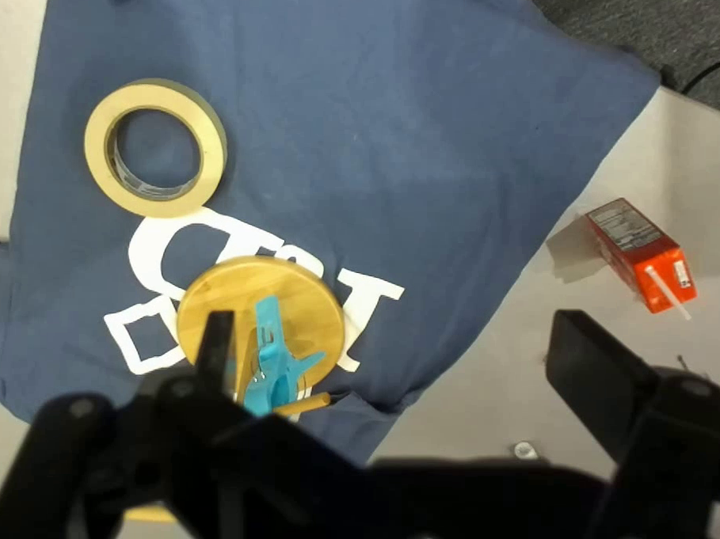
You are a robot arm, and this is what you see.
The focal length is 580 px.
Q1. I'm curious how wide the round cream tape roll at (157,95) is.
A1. 4.7 inches

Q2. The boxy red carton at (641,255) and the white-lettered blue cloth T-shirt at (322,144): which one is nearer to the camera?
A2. The boxy red carton

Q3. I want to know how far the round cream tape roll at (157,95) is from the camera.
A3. 17.2 inches

